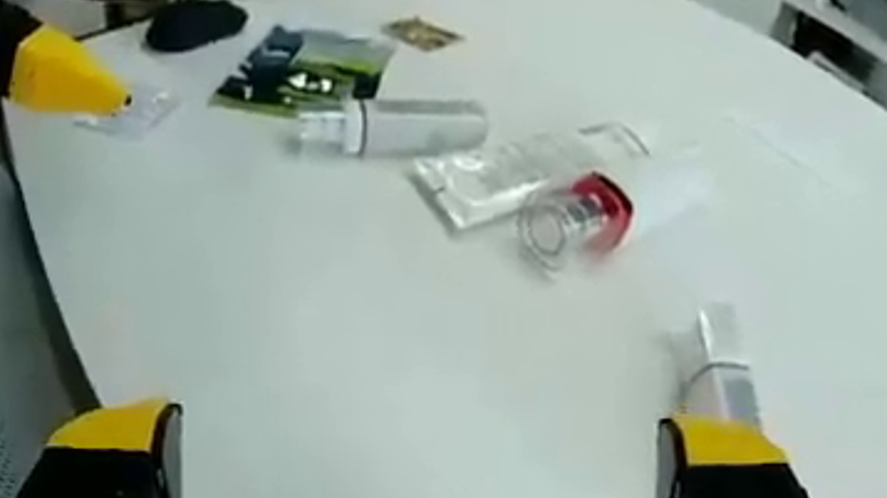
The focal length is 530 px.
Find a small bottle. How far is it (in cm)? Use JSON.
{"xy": [362, 127], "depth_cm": 31.5}
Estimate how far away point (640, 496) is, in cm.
16.8
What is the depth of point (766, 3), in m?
1.753
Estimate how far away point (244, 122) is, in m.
0.342
